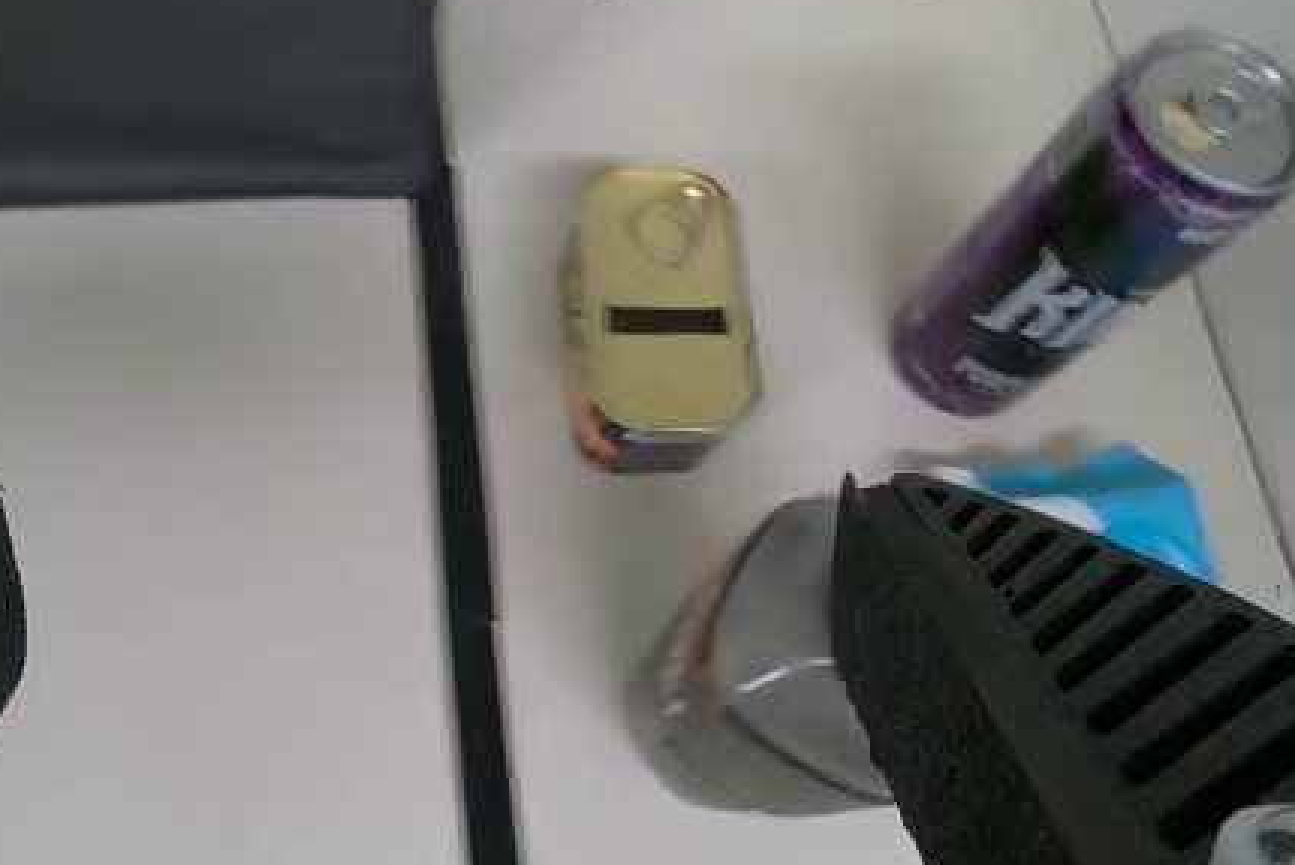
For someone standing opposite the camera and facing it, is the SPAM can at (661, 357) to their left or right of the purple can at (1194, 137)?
right
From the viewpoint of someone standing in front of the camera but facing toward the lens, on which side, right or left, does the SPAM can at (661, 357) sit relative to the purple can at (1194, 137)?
right
